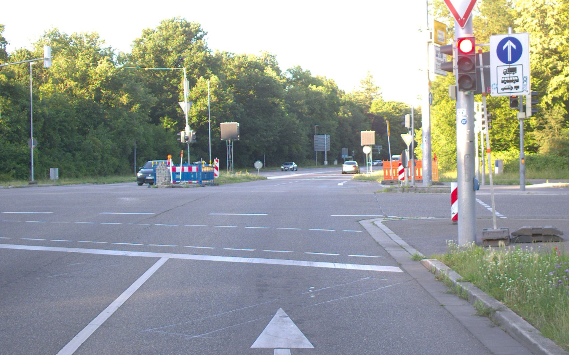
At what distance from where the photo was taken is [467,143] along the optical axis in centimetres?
7050

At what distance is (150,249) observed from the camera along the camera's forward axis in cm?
1568

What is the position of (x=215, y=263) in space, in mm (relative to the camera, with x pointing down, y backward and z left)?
(1213, -13868, 913)

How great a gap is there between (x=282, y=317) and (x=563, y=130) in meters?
59.3

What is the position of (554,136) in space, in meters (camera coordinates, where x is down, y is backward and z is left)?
(-2.37, -65.22, -17.47)

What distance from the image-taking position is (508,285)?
33.6ft

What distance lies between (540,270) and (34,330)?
17.9ft

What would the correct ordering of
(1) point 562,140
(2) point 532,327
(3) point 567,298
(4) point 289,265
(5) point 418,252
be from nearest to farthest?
(2) point 532,327, (3) point 567,298, (4) point 289,265, (5) point 418,252, (1) point 562,140

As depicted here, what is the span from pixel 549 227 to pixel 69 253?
28.8 ft

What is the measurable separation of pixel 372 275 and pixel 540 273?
234 cm

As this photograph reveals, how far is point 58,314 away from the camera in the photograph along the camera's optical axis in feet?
31.4

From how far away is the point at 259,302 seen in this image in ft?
33.6

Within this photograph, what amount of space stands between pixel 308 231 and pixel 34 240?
16.2 feet

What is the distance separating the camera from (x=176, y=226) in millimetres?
20156

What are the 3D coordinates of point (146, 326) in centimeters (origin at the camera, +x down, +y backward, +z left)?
(134, -894, 120)

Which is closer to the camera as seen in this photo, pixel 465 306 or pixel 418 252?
pixel 465 306

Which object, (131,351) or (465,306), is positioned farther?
(465,306)

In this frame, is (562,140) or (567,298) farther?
(562,140)

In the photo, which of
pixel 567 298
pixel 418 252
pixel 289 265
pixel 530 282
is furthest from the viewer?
pixel 418 252

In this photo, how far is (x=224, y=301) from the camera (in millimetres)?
10612

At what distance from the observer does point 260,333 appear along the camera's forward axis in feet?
28.2

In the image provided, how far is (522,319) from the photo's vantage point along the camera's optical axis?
8.83m

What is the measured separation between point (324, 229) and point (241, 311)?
941cm
